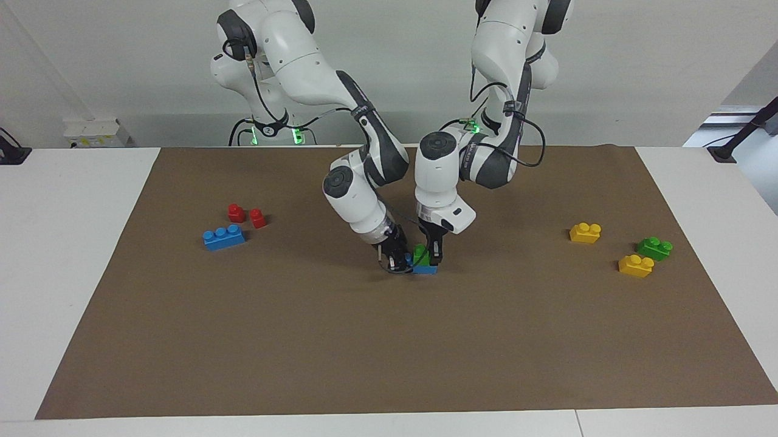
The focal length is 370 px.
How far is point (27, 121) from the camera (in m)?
1.828
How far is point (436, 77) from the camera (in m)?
1.763
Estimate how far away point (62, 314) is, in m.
0.892
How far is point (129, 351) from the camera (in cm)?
84.5
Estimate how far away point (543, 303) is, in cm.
92.7
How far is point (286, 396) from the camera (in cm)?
79.9
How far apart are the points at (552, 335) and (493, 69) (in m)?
0.619
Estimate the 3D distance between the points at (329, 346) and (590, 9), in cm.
165.1
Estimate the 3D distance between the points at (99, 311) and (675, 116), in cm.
261.7
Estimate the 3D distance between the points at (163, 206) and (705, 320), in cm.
147.2
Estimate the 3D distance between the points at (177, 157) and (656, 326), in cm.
143.7
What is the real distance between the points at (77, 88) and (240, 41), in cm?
146.0
